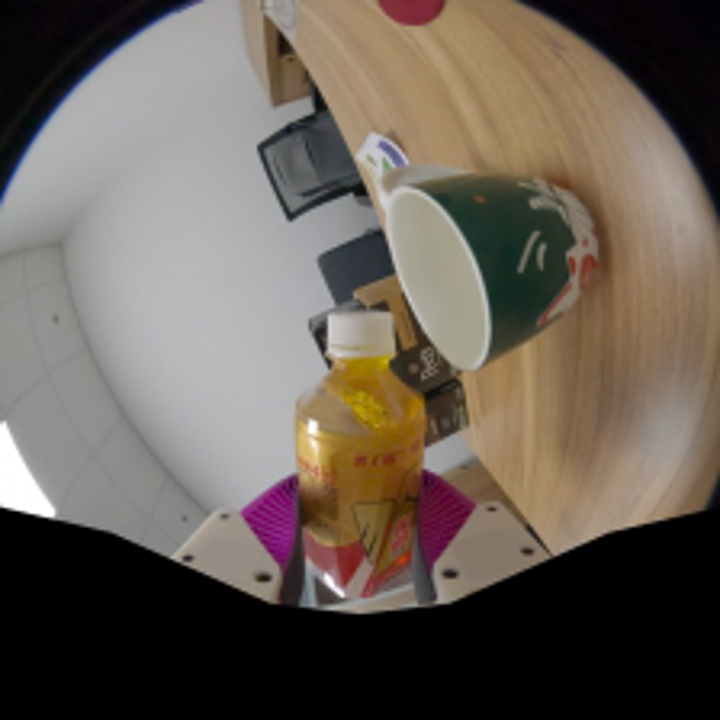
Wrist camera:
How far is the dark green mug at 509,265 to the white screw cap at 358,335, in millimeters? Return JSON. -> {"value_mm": 60}
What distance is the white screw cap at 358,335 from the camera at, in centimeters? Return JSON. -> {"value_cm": 10.4}
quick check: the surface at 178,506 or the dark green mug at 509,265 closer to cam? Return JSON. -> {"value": "dark green mug at 509,265"}
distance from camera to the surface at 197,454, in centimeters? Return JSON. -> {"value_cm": 154.7}
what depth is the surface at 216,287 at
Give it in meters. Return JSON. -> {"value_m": 1.272}
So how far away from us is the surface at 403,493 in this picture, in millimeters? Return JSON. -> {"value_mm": 102}
